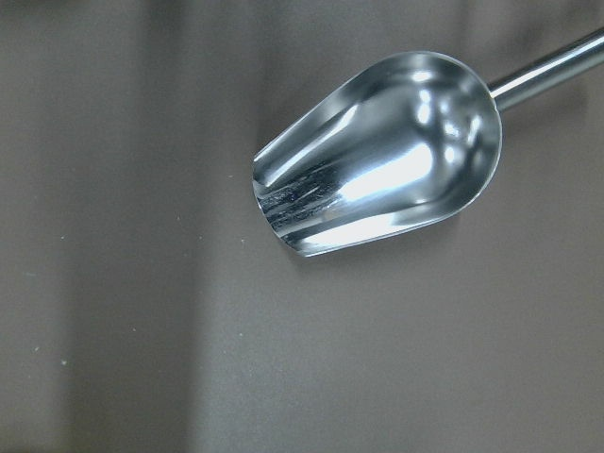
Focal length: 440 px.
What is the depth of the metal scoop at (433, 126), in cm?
25.1
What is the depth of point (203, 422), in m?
0.29
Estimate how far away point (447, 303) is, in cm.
29.4
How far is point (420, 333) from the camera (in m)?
0.29
